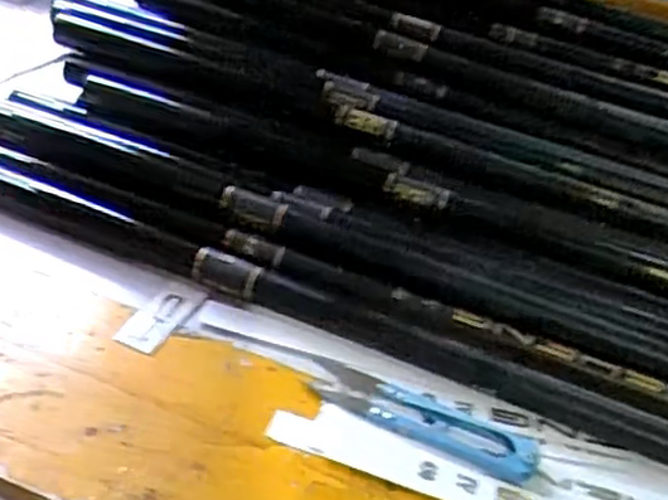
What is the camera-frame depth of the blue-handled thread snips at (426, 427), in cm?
34.6
